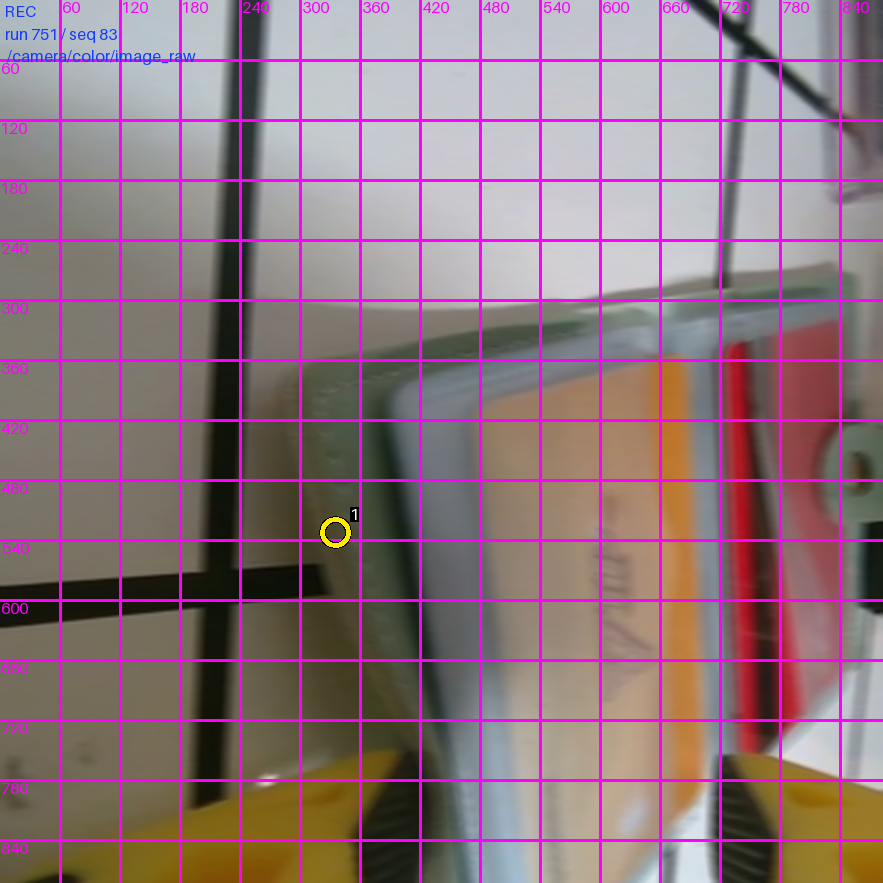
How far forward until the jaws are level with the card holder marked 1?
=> 1.1 centimetres ahead.
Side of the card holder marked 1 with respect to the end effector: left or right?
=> Left!
